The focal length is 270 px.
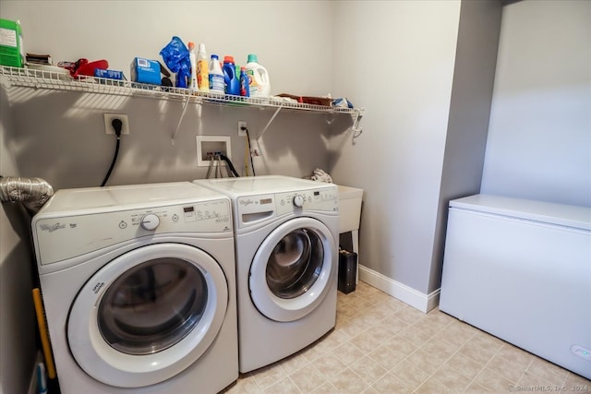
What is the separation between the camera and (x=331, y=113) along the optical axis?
228 cm

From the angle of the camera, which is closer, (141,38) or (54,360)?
(54,360)

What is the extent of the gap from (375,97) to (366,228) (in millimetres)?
973

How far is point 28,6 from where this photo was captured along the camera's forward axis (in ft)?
4.04

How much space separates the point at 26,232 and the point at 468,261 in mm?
2258

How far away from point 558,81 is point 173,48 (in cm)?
212

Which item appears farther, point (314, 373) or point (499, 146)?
point (499, 146)

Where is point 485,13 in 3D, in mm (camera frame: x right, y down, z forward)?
(1122, -1087, 1617)

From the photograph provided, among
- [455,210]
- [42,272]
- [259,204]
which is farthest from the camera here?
[455,210]

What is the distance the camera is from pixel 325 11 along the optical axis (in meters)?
2.18

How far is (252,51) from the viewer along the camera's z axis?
6.14 ft

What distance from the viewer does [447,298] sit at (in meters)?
1.76

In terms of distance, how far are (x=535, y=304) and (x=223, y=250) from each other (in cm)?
159

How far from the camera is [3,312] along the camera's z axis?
889 mm

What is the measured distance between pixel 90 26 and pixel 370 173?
1.85 meters

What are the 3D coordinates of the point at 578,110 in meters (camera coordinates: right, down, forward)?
(1.59, -0.49, 1.53)

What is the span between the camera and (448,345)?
59.4 inches

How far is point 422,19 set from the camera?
1621 millimetres

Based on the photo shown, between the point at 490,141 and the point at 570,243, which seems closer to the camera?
the point at 570,243

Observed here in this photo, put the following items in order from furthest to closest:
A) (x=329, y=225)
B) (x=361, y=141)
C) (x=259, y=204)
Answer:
(x=361, y=141) > (x=329, y=225) > (x=259, y=204)

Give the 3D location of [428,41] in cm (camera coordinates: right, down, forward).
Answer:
(78, -92, 160)

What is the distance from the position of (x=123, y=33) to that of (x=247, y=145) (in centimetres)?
90

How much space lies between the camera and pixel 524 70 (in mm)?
1701
